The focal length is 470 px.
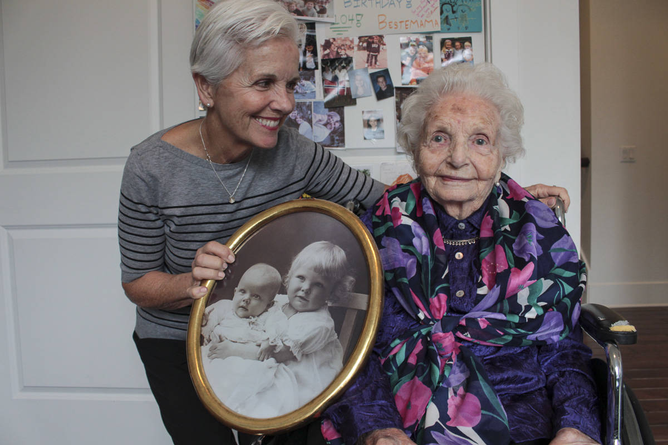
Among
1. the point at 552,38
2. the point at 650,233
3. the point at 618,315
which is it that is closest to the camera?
the point at 618,315

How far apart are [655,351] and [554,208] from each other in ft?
8.30

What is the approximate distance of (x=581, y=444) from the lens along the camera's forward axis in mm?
899

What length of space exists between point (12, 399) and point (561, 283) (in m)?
2.32

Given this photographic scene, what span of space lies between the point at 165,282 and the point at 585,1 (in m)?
4.63

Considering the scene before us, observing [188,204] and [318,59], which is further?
[318,59]

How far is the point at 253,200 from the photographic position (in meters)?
1.33

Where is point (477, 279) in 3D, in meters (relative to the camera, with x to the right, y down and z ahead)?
(0.34, 0.14, 1.14)

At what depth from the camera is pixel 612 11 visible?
13.7ft

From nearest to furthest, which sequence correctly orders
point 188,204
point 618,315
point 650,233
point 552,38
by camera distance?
point 618,315 < point 188,204 < point 552,38 < point 650,233

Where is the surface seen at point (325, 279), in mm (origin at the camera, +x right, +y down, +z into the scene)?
(-17, 123, 1021)

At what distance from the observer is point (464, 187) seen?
3.73ft

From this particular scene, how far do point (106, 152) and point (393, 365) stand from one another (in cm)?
156

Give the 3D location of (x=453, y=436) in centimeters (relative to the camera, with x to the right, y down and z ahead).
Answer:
(25, 45, 99)

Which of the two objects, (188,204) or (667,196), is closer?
(188,204)

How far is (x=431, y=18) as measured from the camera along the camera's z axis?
72.6 inches

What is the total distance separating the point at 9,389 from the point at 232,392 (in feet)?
5.66

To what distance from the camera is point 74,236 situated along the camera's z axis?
6.64 feet

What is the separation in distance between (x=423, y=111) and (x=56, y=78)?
164cm

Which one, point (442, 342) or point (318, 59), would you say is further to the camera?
point (318, 59)

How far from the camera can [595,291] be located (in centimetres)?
425

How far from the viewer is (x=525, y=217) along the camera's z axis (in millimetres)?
1158

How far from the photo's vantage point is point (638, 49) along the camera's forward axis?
4.18 m
